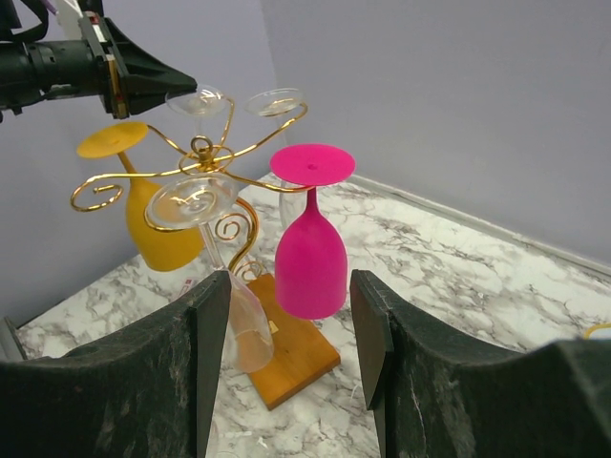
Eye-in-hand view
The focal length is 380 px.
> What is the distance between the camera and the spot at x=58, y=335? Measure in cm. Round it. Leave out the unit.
65
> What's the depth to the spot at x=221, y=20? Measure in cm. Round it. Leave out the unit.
79
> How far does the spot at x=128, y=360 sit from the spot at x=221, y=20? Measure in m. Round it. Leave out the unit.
0.87
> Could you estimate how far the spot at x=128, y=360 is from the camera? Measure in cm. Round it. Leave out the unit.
7
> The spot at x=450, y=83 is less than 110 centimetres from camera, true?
yes
